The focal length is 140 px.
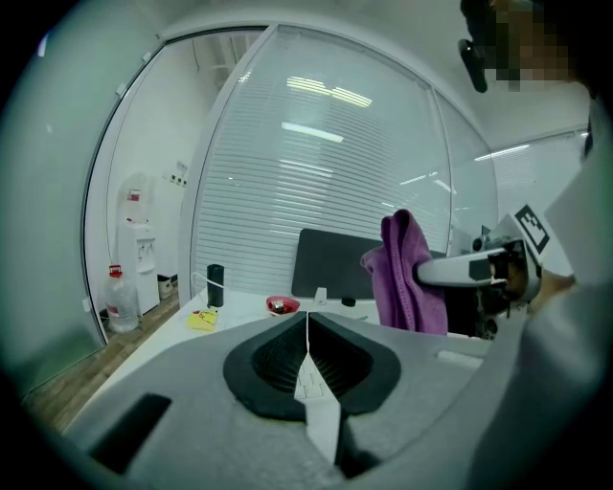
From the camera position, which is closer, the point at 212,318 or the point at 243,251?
the point at 212,318

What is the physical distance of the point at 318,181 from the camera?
0.513 metres

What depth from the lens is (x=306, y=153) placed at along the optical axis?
49.5 cm

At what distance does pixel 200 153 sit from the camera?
1.318ft

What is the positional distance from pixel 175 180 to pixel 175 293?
1504 millimetres

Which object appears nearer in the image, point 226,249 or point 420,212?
point 226,249

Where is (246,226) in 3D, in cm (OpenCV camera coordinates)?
(-20.6, -5.7, 48.3)

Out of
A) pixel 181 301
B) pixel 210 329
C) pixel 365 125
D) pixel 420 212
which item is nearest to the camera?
pixel 210 329

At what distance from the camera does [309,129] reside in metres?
0.488

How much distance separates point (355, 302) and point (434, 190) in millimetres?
741

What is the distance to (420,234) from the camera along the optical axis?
0.125 metres

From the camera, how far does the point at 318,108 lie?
19.08 inches

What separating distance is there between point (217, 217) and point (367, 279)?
0.593m

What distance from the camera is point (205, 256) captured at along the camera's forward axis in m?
0.464

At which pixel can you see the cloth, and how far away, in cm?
(406, 274), 11.9 cm

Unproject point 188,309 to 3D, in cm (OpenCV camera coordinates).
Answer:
(-30.0, 17.2, 29.1)

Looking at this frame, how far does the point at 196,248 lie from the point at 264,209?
0.952ft

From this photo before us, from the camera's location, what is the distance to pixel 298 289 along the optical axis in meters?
0.476
